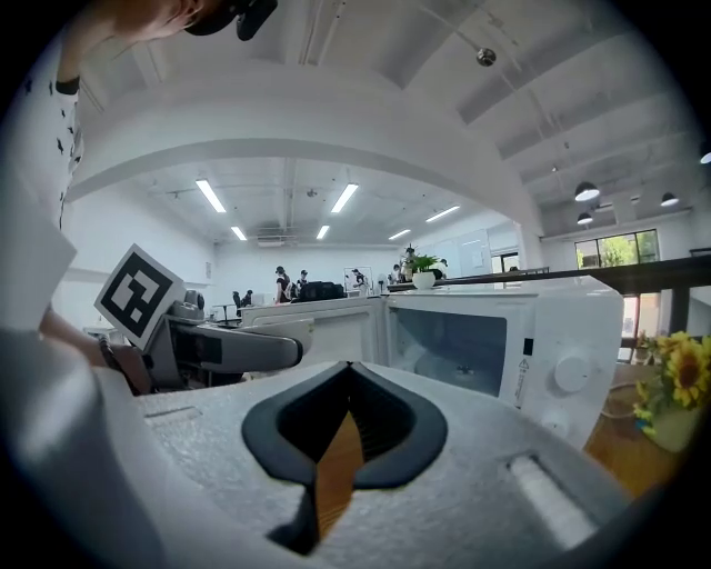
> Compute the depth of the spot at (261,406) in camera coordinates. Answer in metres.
0.054 m
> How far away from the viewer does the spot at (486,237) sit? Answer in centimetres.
386.7 cm
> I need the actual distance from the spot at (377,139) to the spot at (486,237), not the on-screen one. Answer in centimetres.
429.4 cm
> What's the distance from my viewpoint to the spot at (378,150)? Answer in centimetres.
129.4 cm
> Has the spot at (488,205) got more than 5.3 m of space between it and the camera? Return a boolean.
False
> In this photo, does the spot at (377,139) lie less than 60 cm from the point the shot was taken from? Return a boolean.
False
